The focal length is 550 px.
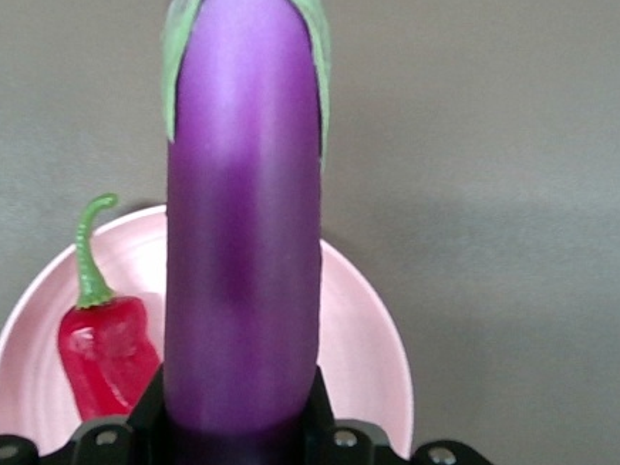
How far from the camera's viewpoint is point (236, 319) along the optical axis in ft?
0.362

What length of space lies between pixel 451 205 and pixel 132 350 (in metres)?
0.175

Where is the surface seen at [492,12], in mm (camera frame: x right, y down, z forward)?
(98, -118, 296)

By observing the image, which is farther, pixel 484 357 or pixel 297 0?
pixel 484 357

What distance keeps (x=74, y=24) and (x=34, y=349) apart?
16.3 centimetres

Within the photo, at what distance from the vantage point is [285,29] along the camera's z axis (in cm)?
10.3

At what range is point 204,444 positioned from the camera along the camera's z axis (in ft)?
0.383

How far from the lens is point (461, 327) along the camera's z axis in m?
0.297

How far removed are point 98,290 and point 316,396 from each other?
0.140 metres

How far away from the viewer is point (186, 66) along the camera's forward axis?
0.104 m

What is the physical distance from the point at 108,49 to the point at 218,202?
0.207 metres

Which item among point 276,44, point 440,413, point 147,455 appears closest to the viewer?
point 276,44

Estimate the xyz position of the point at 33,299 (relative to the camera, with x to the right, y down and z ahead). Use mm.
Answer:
(-127, 31, 246)

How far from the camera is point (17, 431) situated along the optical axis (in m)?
0.255

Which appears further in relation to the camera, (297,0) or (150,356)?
(150,356)

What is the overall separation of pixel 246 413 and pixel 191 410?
1.2 cm

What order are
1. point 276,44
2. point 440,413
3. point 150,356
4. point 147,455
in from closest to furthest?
1. point 276,44
2. point 147,455
3. point 150,356
4. point 440,413

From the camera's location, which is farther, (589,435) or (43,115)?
(589,435)

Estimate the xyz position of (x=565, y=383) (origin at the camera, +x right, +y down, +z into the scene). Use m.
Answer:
(0.135, 0.080, 0.305)

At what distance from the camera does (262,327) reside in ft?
0.367

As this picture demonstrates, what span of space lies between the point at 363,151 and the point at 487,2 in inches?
4.15

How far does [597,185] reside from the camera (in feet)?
1.000

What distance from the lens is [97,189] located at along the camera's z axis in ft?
0.898
